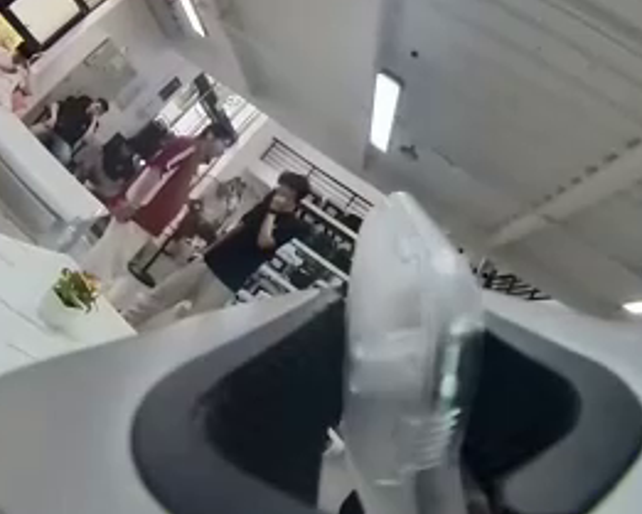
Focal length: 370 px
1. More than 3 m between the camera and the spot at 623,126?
Nope.
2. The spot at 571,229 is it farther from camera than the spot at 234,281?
Yep.
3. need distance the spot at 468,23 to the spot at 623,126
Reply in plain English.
approx 1.20 m
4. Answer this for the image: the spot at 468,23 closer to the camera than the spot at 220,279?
Yep.
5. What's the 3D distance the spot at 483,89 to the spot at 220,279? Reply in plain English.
Roughly 2.33 m in a straight line.
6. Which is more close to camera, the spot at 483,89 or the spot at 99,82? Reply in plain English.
The spot at 483,89 is in front.
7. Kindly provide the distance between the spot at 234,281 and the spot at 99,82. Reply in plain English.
They're about 3.75 m apart.
